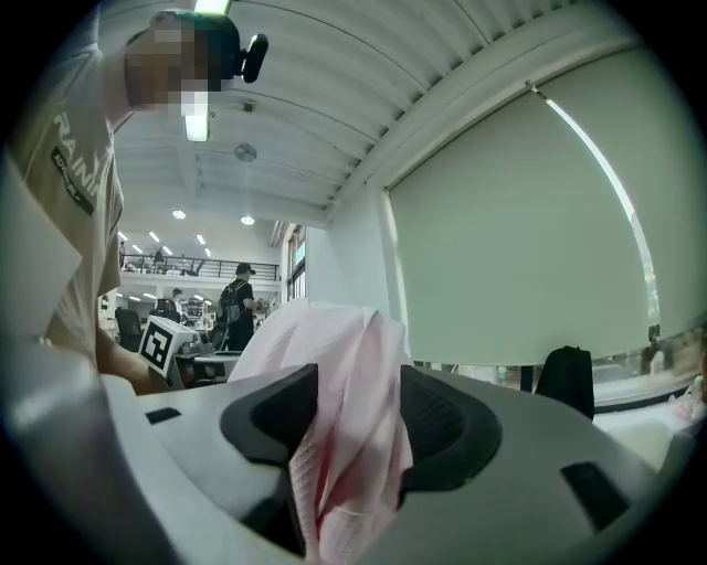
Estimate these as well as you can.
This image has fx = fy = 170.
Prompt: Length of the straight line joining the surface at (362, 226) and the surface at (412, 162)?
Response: Approx. 2.8 ft

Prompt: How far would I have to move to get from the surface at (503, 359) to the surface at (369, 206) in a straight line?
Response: Approx. 6.0 ft

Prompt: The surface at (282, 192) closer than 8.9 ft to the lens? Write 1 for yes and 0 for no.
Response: 1

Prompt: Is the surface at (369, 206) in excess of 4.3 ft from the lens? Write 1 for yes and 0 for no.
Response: 1

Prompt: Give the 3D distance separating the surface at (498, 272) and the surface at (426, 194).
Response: Approx. 3.0 ft

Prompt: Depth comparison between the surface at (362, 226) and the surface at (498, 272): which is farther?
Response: The surface at (362, 226)

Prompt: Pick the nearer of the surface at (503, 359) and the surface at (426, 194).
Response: The surface at (503, 359)

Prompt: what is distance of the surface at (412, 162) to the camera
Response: Approx. 4.6 ft

